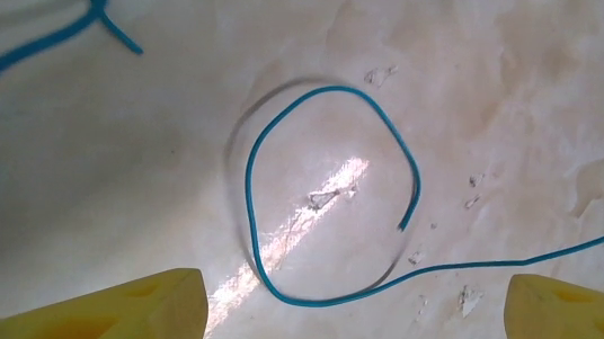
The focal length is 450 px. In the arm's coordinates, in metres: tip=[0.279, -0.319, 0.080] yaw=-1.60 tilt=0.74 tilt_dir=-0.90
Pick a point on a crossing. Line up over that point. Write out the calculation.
Crossing: pixel (96, 2)
Spot straight below the gripper: (246, 235)
Error right in the picture ~ -0.043 m
Error up in the picture ~ 0.070 m
Picture right, in the arm's axes = (cos(yaw), sin(yaw)) = (cos(-1.60), sin(-1.60)) = (-0.029, -1.000)
Picture up, in the arm's axes = (-sin(yaw), cos(yaw)) = (1.000, -0.029)
Move = error right * picture right + error up * picture up = -0.043 * (-0.029, -1.000) + 0.070 * (1.000, -0.029) = (0.071, 0.041) m
Goal = tip + move = (0.279, -0.319) + (0.071, 0.041) = (0.350, -0.278) m
Length of the move = sqrt(0.071**2 + 0.041**2) = 0.082 m
Lined up already (within 0.02 m)? 0.082 >= 0.02, so no
